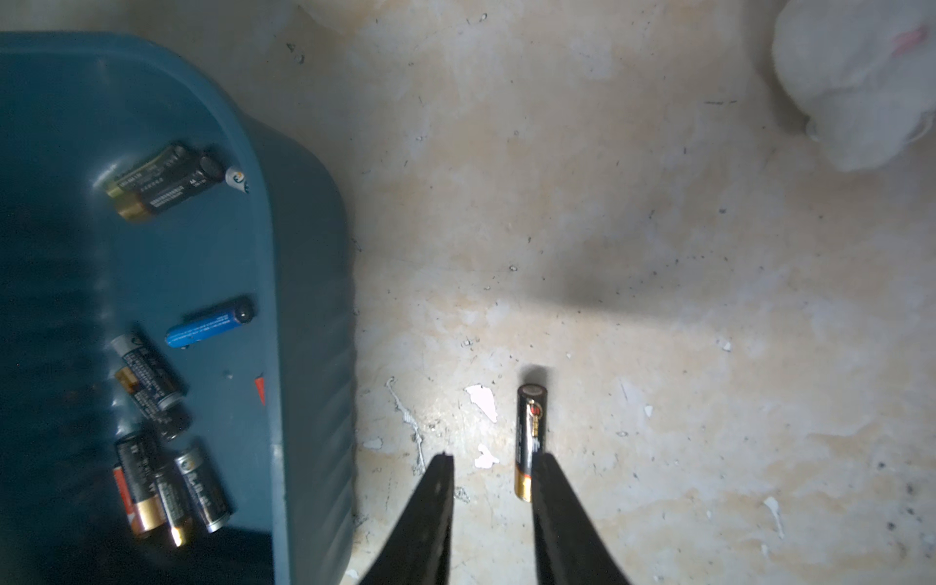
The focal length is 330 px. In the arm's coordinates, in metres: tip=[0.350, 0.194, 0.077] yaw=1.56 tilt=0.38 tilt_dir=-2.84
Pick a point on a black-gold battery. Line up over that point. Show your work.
Black-gold battery: at (531, 393)
Where the gripper would land: (503, 386)
Gap right in the picture ≈ 0.013 m
Gap up in the picture ≈ 0.001 m
Picture right, in the arm's axes = (cos(yaw), sin(yaw)) = (cos(1.56), sin(1.56)) = (0.011, 1.000)
Picture up, in the arm's axes = (-sin(yaw), cos(yaw)) = (-1.000, 0.011)
Move = gap right * picture right + gap up * picture up = 0.013 * (0.011, 1.000) + 0.001 * (-1.000, 0.011) = (-0.001, 0.013) m
New position = tip + move = (0.350, 0.194) + (-0.001, 0.013) = (0.349, 0.207) m
Length of the move = sqrt((-0.001)^2 + 0.013^2) = 0.013 m
Lined up already (within 0.02 m)? 0.013 < 0.02, so yes
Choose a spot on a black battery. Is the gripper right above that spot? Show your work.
Black battery: at (203, 484)
Where the gripper would land: (503, 386)
Gap right in the picture ≈ -0.157 m
Gap up in the picture ≈ -0.055 m
Picture right, in the arm's axes = (cos(yaw), sin(yaw)) = (cos(1.56), sin(1.56)) = (0.011, 1.000)
Picture up, in the arm's axes = (-sin(yaw), cos(yaw)) = (-1.000, 0.011)
Move = gap right * picture right + gap up * picture up = -0.157 * (0.011, 1.000) + (-0.055) * (-1.000, 0.011) = (0.053, -0.158) m
New position = tip + move = (0.350, 0.194) + (0.053, -0.158) = (0.403, 0.036) m
Length of the move = sqrt(0.053^2 + (-0.158)^2) = 0.167 m
Lined up (within 0.02 m)? 0.167 >= 0.02, so no
